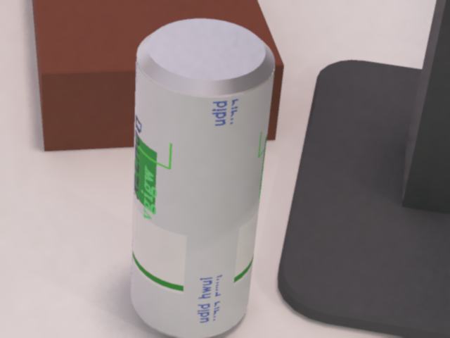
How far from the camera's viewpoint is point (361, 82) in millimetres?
639

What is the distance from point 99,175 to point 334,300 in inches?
5.83

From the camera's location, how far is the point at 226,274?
458 millimetres

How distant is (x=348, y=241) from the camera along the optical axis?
525 millimetres

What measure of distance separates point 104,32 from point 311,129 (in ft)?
0.41

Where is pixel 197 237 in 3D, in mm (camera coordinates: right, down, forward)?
(-11, 27, 440)

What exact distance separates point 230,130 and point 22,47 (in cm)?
28.7

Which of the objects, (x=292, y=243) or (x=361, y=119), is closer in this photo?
(x=292, y=243)

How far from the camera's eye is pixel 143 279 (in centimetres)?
46.8

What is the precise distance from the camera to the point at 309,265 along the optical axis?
0.51 m

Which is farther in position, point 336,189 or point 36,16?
point 36,16

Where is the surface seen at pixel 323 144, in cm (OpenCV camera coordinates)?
(5.3, -1.3, 58.7)

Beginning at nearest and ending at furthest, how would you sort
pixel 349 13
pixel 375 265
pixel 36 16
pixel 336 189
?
1. pixel 375 265
2. pixel 336 189
3. pixel 36 16
4. pixel 349 13

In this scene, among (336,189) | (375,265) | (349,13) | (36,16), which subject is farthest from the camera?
(349,13)

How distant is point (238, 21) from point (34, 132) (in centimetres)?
12.7

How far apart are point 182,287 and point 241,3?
221mm

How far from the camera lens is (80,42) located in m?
0.58

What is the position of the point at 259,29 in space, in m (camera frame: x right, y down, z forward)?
(0.019, -0.076, 0.601)

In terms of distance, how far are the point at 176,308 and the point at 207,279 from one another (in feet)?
0.07

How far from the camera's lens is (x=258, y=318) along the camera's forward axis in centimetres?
49.4

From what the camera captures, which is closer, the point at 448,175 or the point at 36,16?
the point at 448,175

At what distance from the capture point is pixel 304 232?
0.53 metres

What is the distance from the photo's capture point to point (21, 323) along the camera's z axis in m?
0.48
